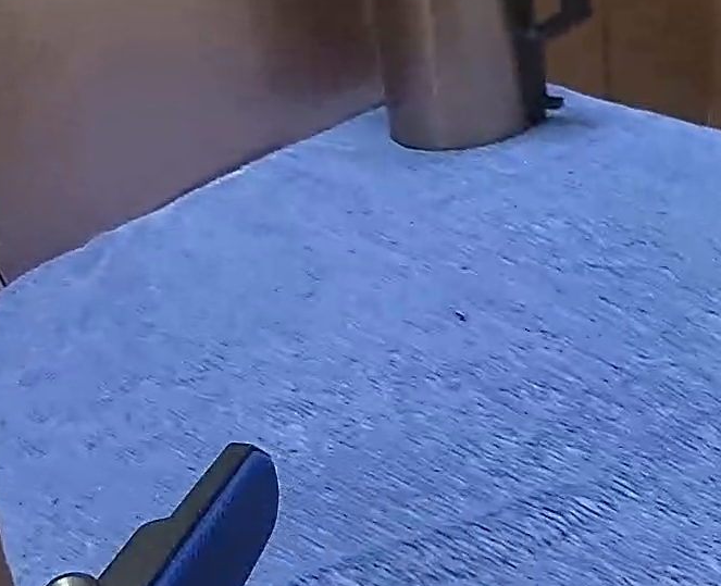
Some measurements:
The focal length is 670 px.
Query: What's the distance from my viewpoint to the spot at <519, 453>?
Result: 28.3cm
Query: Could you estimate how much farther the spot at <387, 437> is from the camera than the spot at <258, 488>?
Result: 20.1cm
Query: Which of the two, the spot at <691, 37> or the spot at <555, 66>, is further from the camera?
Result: The spot at <691, 37>
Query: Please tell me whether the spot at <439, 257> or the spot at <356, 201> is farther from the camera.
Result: The spot at <356, 201>
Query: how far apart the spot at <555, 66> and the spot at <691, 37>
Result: 35.6cm
